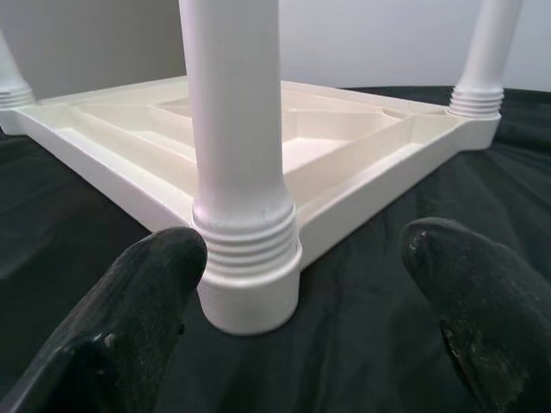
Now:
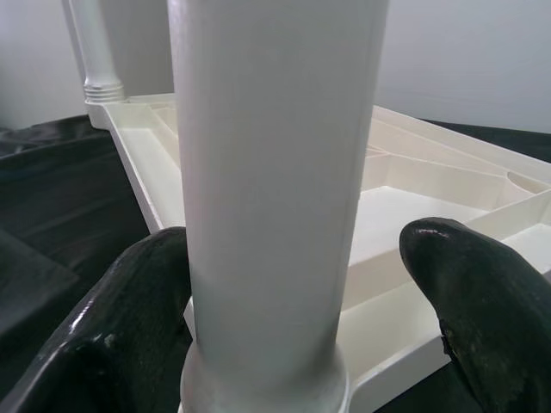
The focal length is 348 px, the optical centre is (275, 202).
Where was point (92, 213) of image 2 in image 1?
[41, 197]
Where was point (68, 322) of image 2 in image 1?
on the gripper
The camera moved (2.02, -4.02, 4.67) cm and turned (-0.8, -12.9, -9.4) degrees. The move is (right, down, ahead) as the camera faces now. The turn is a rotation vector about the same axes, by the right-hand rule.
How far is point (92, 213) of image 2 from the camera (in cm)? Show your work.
Same point in image 1: (41, 197)
Lens distortion: small
Corrected for the turn = (41, 197) rotated by (0.8, 12.9, 9.4) degrees = (145, 165)
Parallax in x = 145 - 92 = 53 px
Pixels from centre = 145 - 275 = -130 px
Depth = (focal length * move right - pixels from centre * move ahead) / parallax = (348 * 2.02 - (-130) * 4.67) / 53 = (702.96 - (-607.1)) / 53 = 1310.06 / 53 = 24.7 cm
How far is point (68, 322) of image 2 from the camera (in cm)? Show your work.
Same point in image 1: it moves with the camera, so can't triangulate
Depth by eye ≈ 6.0 cm
